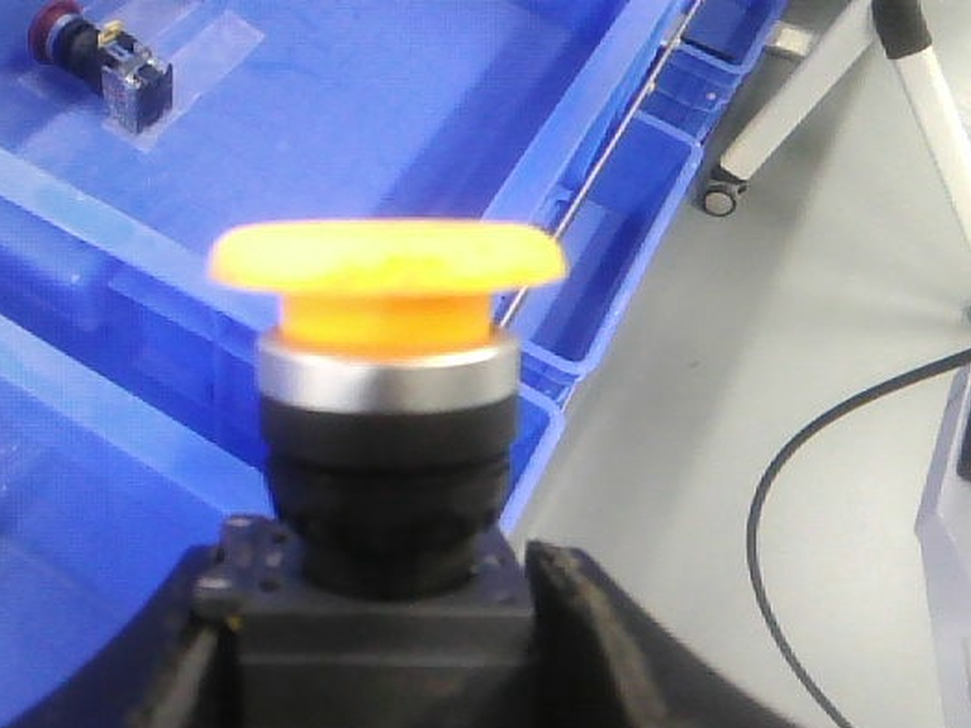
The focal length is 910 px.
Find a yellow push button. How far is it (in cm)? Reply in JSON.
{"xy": [382, 288], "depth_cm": 8.4}
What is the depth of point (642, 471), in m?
1.045
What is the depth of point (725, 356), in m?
1.127
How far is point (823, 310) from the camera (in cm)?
117.4
